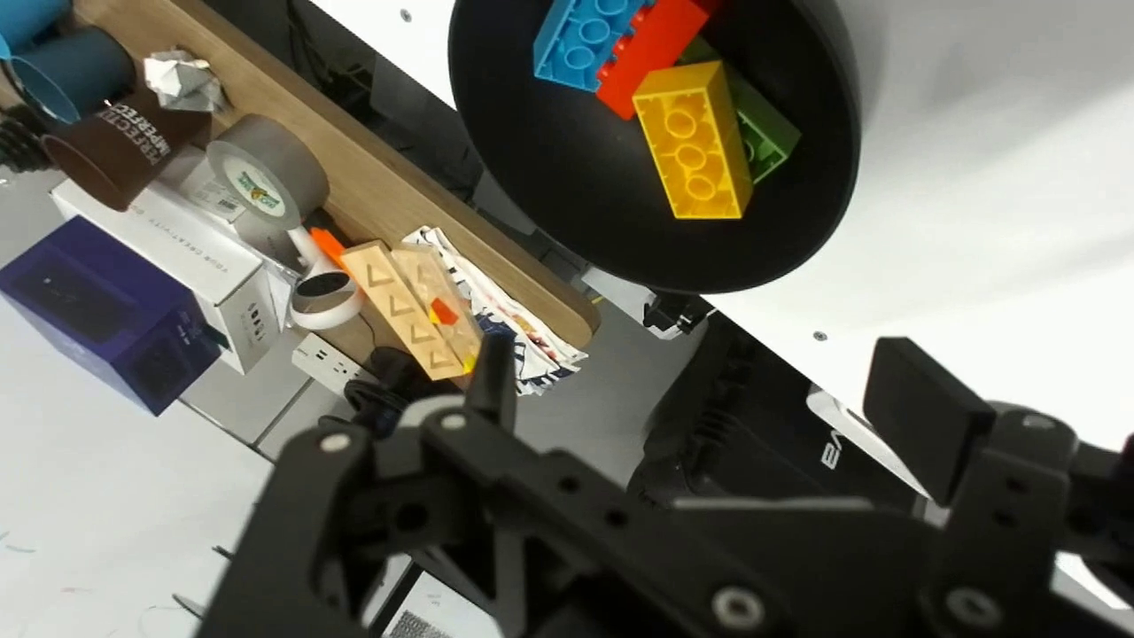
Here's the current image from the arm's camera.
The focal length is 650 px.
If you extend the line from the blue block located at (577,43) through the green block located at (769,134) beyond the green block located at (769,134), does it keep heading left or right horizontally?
right

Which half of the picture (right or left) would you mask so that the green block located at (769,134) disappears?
right

